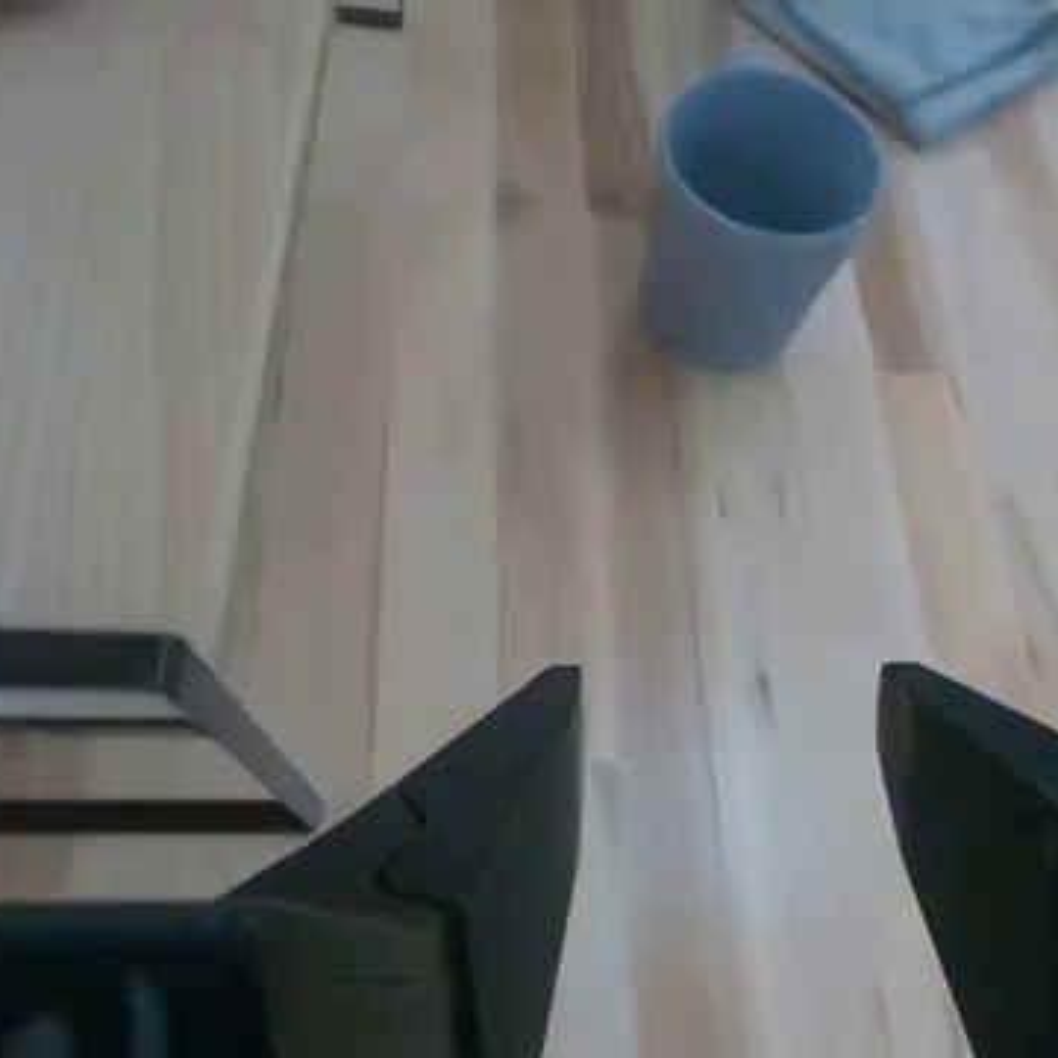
How much is the width of the blue mug at (765,148)? Tell me briefly.
Answer: I'd put it at 73 mm.
What size is the blue mug at (765,148) along its longest edge? Tell me briefly.
Answer: About 121 mm.
What is the direct line distance between the blue mug at (765,148) and the cloth at (936,60)? Tell me briefly.
Answer: I get 196 mm.
Find the depth of the cloth at (936,60). Tell me briefly.
Answer: 525 mm from the camera.
